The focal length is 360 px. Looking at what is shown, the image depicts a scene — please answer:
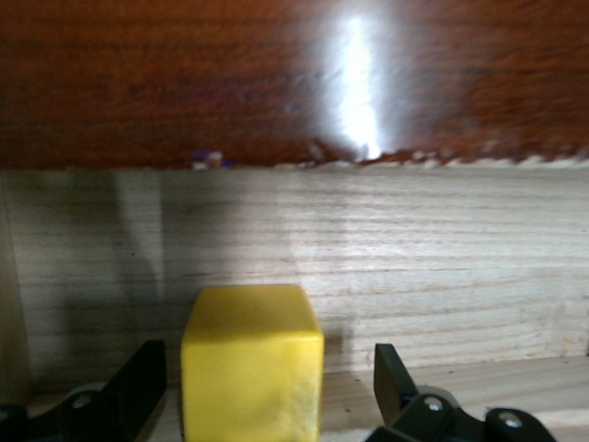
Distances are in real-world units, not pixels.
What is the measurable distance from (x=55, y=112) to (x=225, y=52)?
0.110 feet

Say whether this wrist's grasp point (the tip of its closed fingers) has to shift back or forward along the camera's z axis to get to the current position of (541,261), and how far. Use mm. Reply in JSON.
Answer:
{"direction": "forward", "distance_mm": 24}

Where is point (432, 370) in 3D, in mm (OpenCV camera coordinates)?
(72, 79, 188)

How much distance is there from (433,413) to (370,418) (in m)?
0.067

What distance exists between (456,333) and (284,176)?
124mm

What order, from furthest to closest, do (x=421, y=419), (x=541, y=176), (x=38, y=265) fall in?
(x=541, y=176), (x=38, y=265), (x=421, y=419)

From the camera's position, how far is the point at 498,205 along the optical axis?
0.584 feet

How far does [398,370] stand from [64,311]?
0.475 feet

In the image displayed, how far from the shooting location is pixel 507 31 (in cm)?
7.5

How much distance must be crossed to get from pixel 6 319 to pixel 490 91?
0.191 m

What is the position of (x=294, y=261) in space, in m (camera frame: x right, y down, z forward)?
(-0.001, 0.019, 0.169)

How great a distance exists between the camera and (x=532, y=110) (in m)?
0.078

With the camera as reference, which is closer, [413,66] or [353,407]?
[413,66]

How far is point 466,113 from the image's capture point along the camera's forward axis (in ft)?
0.249

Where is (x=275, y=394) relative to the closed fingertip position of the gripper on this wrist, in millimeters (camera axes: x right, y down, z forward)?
(3, 1, -39)

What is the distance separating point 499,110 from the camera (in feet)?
0.252

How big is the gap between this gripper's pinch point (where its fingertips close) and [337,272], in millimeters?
48

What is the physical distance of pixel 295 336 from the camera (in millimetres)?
124

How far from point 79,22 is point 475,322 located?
8.07 inches

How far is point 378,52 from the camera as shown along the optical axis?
7.2cm

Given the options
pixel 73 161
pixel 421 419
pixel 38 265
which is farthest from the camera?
pixel 38 265

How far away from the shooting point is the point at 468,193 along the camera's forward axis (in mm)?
174

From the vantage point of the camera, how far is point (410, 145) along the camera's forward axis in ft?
0.247

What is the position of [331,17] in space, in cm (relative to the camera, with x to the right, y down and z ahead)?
(0.7, -4.0, 6.9)

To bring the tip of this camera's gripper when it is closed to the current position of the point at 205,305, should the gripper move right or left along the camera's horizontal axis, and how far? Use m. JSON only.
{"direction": "left", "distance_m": 0.026}

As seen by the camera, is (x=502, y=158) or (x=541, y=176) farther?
(x=541, y=176)

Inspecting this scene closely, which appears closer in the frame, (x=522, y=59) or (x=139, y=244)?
(x=522, y=59)
